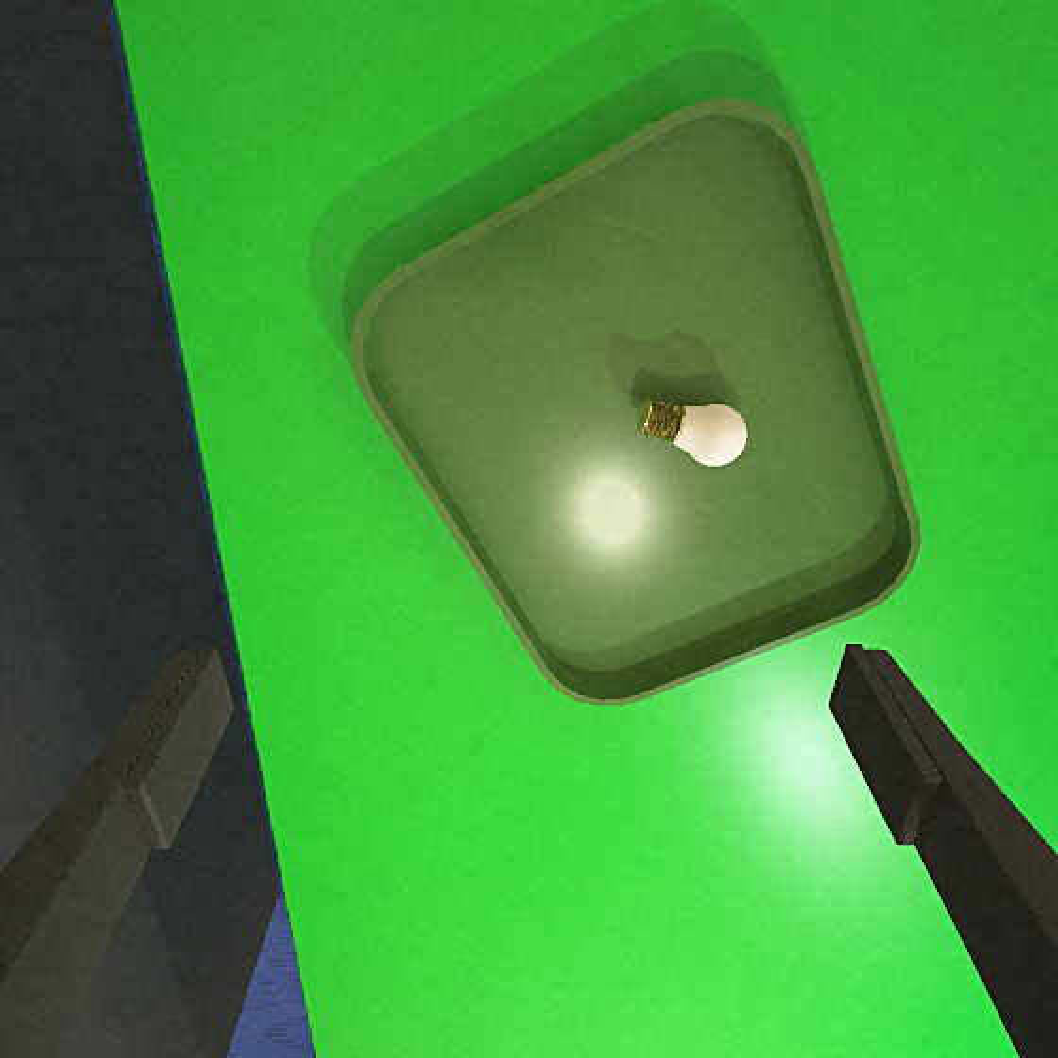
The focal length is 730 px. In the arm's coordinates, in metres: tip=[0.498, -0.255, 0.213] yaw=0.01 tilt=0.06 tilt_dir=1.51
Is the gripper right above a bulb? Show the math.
Bulb: pixel (696, 429)
Going straight down, the gripper lands at: (524, 325)
Error right in the image ≈ 0.075 m
Error up in the image ≈ -0.040 m
Image right, in the arm's axes = (cos(yaw), sin(yaw)) = (cos(0.01), sin(0.01)) = (1.000, 0.010)
Image up, in the arm's axes = (-sin(yaw), cos(yaw)) = (-0.010, 1.000)
Move = error right * image right + error up * image up = 0.075 * (1.000, 0.010) + (-0.040) * (-0.010, 1.000) = (0.075, -0.039) m
Target = tip + move = (0.498, -0.255) + (0.075, -0.039) = (0.573, -0.294) m
Distance to move = sqrt(0.075^2 + (-0.039)^2) = 0.085 m
Lined up (within 0.02 m)? 0.085 >= 0.02, so no
